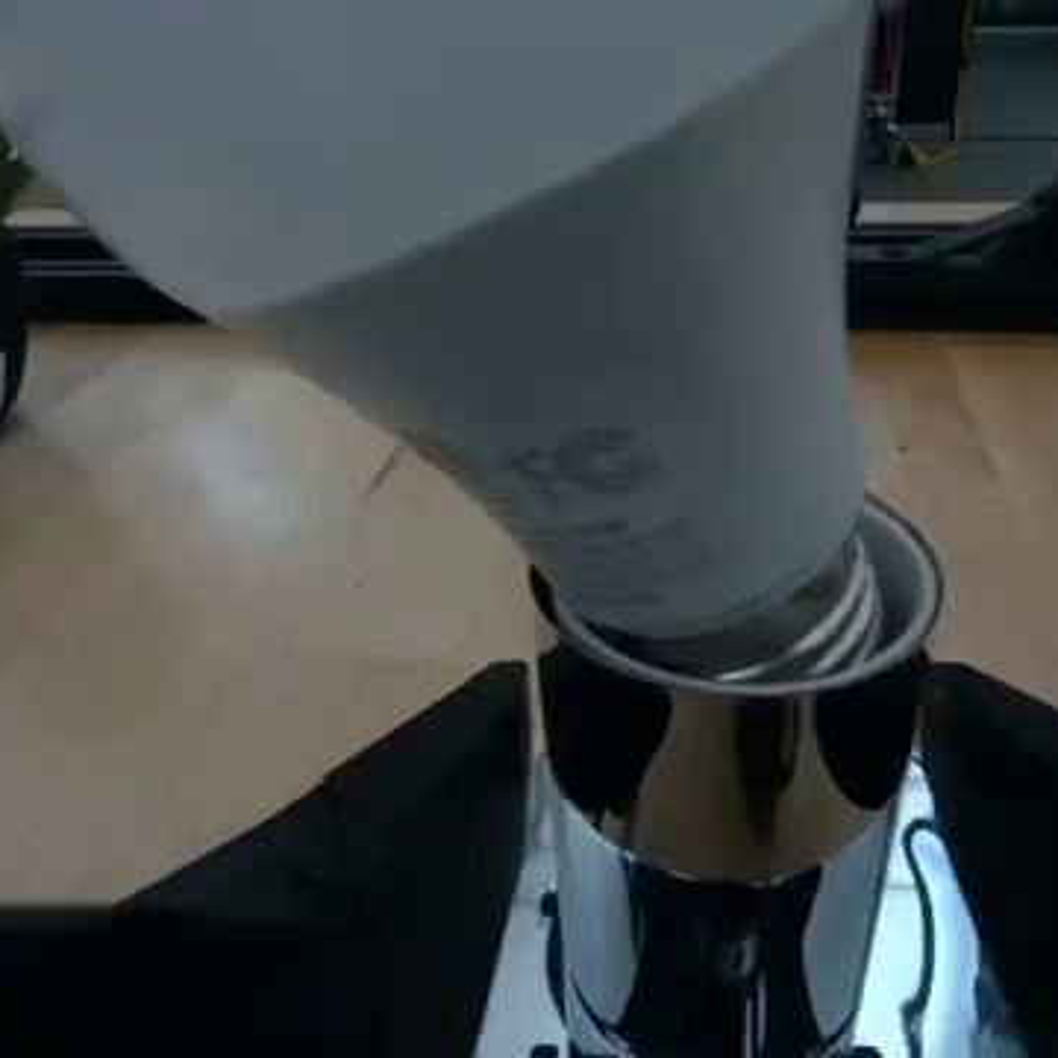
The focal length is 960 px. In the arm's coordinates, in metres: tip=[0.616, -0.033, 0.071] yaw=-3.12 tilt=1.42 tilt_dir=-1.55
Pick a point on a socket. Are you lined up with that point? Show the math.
Socket: pixel (724, 771)
Going straight down, the gripper lands at: (711, 1008)
Error right in the picture ≈ -0.001 m
Error up in the picture ≈ -0.022 m (measured in the arm's xy plane; from this camera angle, the point appears above the landing spot)
Picture right, in the arm's axes = (cos(yaw), sin(yaw)) = (cos(-3.12), sin(-3.12)) = (-1.000, -0.022)
Picture up, in the arm's axes = (-sin(yaw), cos(yaw)) = (0.022, -1.000)
Move = error right × picture right + error up × picture up = -0.001 × (-1.000, -0.022) + (-0.022) × (0.022, -1.000) = (0.001, 0.022) m
Goal = tip + move = (0.616, -0.033) + (0.001, 0.022) = (0.617, -0.011) m
Distance to move = √(0.001² + 0.022²) = 0.022 m
Lined up (within 0.02 m)? 0.022 ≥ 0.02, so no
